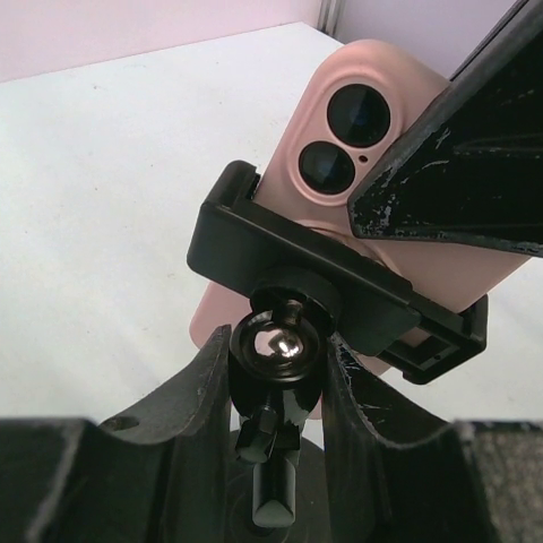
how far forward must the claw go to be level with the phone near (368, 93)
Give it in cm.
2.6 cm.
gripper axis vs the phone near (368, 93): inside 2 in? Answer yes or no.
No.
